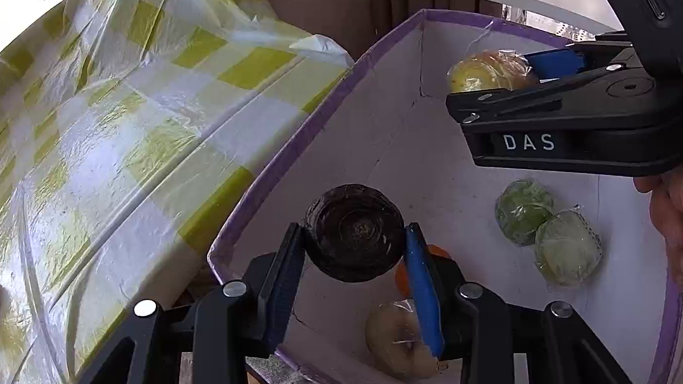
Input: Planning a pinch grasp on the dark ridged round fruit seen at (354, 232): how wide is it? Give it in cm. Number only.
Output: 3.9
Input: What depth does the camera see the purple-edged white box at? Give it in cm. Number only.
Output: 18.9
Input: Say which is nearer to the lens: the dark ridged round fruit seen at (354, 232) or the pale wrapped fruit seen at (398, 339).
Output: dark ridged round fruit
